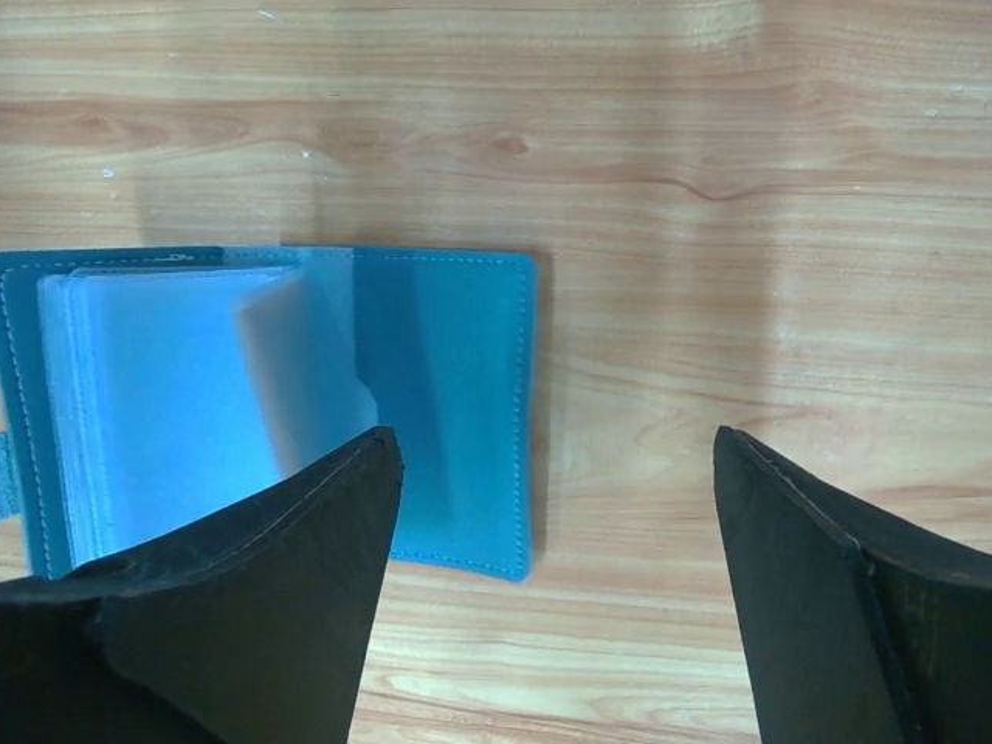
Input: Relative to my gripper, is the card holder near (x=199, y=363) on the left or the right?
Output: left
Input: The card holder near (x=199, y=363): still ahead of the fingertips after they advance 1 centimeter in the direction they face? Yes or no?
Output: yes
